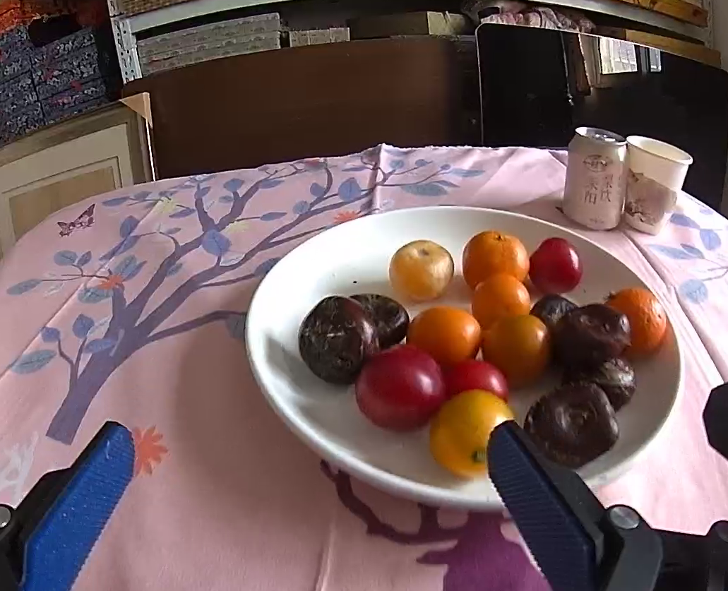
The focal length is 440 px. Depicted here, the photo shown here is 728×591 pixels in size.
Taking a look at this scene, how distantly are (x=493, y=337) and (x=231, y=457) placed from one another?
0.470ft

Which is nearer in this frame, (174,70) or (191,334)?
(191,334)

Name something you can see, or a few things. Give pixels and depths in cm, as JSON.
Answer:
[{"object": "pink patterned cloth", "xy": [210, 548], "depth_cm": 15.7}, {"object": "white plate", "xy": [274, 357], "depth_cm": 21.7}]

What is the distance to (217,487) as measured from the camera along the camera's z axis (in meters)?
0.18

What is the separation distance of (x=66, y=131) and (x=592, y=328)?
4.126 ft

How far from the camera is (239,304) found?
302mm

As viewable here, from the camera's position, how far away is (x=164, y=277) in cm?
33.9

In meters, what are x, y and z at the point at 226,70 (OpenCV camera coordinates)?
(-0.336, -0.580, 0.967)

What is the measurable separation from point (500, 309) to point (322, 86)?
3.134 ft

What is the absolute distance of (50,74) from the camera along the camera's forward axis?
92.6 cm

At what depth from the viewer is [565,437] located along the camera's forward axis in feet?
0.55

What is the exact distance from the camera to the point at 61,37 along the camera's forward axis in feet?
3.03

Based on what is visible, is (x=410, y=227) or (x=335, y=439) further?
(x=410, y=227)

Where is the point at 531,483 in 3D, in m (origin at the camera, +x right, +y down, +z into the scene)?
(0.039, 0.042, 0.087)

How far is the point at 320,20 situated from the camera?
3.576ft

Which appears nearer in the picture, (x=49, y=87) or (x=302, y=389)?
(x=302, y=389)

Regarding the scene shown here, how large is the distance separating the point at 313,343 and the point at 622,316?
0.16m

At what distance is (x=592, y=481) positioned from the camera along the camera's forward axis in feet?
0.46
